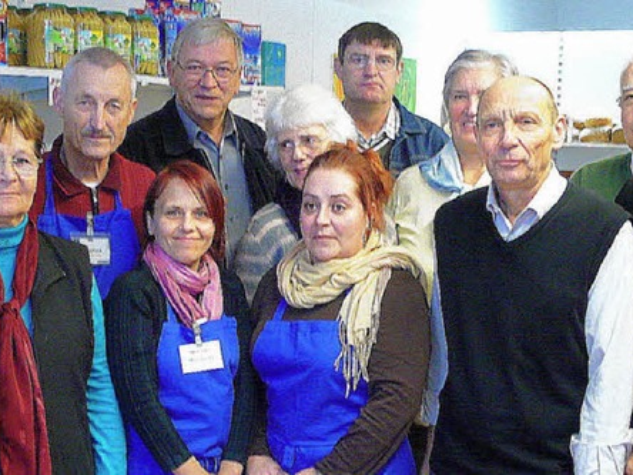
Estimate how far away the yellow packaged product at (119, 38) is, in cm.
331.2
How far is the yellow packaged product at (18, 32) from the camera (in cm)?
303.3
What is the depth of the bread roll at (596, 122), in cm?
629.7
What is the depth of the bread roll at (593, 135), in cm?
627.7
